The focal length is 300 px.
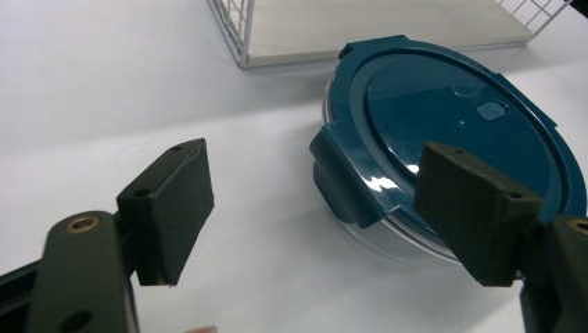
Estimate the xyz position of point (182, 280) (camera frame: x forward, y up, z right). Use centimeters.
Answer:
(14.7, -5.7, -5.4)

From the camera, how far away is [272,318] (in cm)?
14.8

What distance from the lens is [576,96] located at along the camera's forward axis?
1.187ft

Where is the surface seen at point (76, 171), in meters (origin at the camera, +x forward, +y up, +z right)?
(0.164, -0.003, -0.118)

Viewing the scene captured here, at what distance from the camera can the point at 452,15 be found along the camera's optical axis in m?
0.360

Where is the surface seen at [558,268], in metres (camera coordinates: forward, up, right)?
(0.058, -0.020, 0.052)

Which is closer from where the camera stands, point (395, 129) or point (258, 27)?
point (395, 129)

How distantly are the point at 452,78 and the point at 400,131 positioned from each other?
70mm

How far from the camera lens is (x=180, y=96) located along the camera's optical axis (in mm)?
212

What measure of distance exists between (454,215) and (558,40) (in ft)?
1.716

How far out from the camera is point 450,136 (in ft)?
0.498

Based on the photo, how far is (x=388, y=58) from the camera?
18.3cm

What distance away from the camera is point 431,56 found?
0.633ft

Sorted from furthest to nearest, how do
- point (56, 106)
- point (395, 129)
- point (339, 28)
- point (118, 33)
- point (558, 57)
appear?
1. point (558, 57)
2. point (339, 28)
3. point (118, 33)
4. point (56, 106)
5. point (395, 129)

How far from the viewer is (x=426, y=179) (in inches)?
3.81

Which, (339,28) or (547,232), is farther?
(339,28)

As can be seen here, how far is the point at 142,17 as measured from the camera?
247mm

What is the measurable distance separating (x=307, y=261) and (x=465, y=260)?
100 mm

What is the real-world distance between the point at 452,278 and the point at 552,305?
14.2cm

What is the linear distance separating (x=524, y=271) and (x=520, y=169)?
106 mm

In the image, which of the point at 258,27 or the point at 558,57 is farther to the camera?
the point at 558,57

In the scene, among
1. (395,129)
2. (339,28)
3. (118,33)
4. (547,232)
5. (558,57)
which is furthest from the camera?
(558,57)

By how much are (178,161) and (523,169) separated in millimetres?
167
